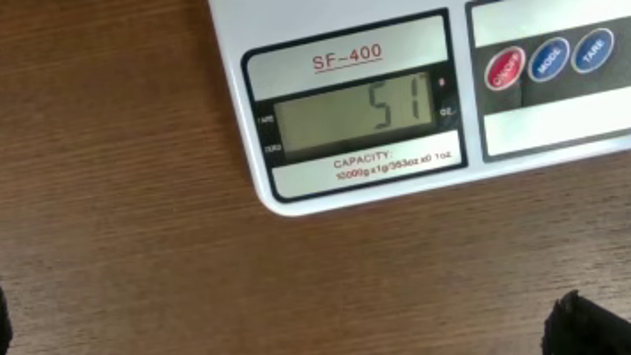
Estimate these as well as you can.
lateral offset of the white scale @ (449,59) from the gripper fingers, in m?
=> 0.054 metres to the right
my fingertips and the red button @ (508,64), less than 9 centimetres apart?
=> no
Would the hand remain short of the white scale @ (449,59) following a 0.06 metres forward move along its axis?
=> yes
